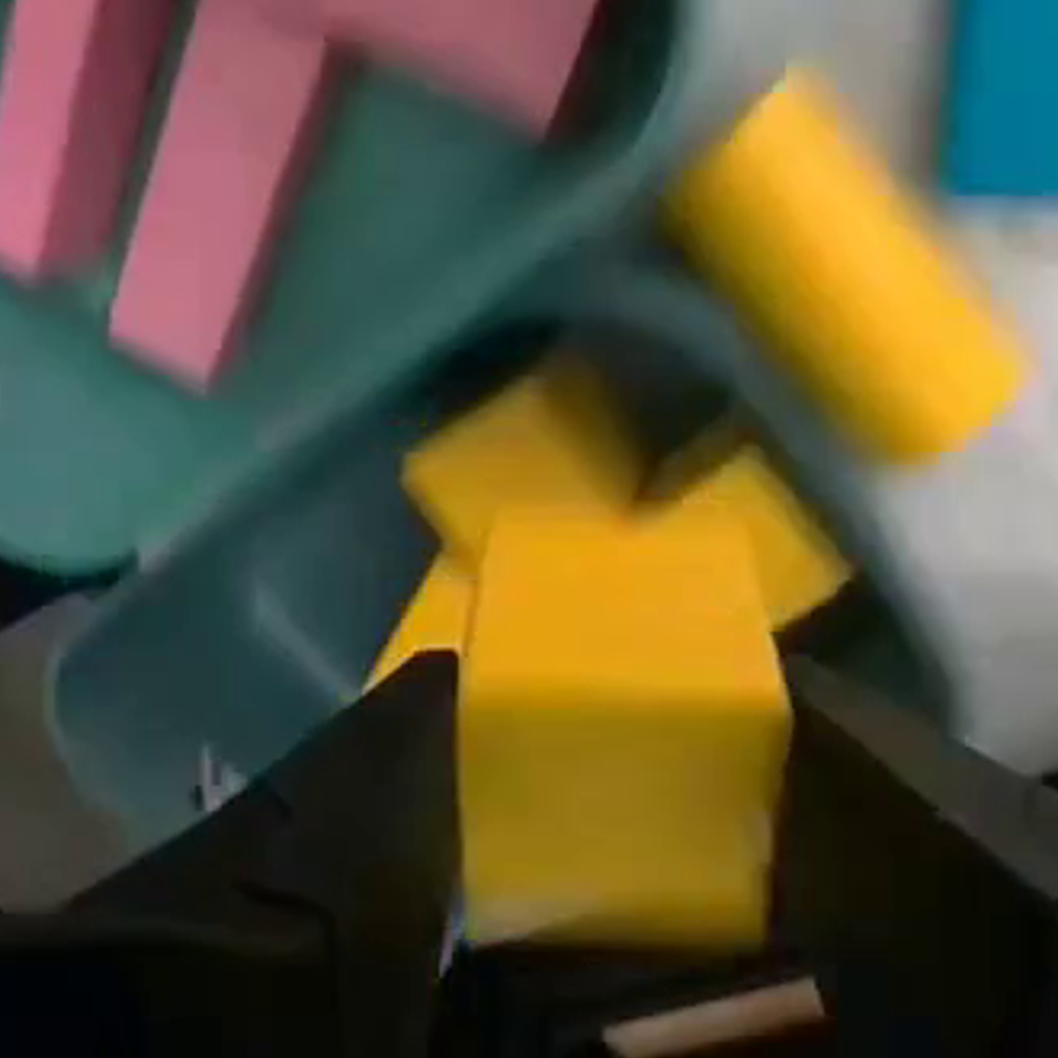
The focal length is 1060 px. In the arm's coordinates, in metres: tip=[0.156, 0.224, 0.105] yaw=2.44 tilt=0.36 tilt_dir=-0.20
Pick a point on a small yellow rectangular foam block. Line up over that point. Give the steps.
Small yellow rectangular foam block: pixel (607, 710)
Where the gripper would land: (630, 699)
Offset right in the picture: about 0.002 m
Offset up in the picture: about 0.013 m
Picture right, in the arm's axes = (cos(yaw), sin(yaw)) = (cos(2.44), sin(2.44)) = (-0.764, 0.645)
Picture up, in the arm's axes = (-sin(yaw), cos(yaw)) = (-0.645, -0.764)
Move = offset right * picture right + offset up * picture up = 0.002 * (-0.764, 0.645) + 0.013 * (-0.645, -0.764) = (-0.010, -0.009) m
New position = tip + move = (0.156, 0.224) + (-0.010, -0.009) = (0.146, 0.215) m
Distance to move = sqrt((-0.010)^2 + (-0.009)^2) = 0.013 m
Lined up before the move (within 0.02 m)? 0.013 < 0.02, so yes
